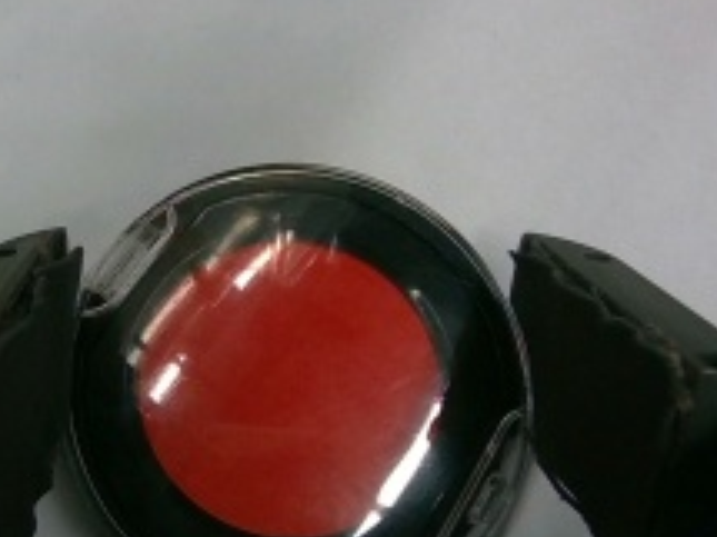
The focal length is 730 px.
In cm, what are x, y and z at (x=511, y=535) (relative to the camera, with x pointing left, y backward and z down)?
(-2.0, -10.0, 3.5)

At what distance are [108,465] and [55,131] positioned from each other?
60 millimetres

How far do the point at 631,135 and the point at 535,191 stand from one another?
0.068 feet

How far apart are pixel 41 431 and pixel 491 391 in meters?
0.053

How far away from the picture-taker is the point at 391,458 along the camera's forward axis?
0.086 m

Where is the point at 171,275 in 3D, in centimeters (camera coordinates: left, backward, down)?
(2.3, -8.8, 0.1)

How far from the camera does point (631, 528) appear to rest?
0.233ft

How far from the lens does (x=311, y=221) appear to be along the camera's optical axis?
0.095 m

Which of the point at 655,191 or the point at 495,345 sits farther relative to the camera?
the point at 655,191

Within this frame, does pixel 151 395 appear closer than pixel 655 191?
Yes

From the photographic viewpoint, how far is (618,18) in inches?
5.47

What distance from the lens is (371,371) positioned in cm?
8.9

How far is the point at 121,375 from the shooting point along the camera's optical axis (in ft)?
0.271

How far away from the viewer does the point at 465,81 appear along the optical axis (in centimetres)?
12.9

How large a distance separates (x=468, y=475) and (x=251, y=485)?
25 mm

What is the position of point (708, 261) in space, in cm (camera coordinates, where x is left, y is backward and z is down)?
(-5.3, -12.3, -0.1)

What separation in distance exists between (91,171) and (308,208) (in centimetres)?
4.0

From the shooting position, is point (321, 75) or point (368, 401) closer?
point (368, 401)

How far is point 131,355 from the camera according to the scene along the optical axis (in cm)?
8.4

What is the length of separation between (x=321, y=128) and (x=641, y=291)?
0.058 meters

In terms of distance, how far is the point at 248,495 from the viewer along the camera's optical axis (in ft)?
0.266
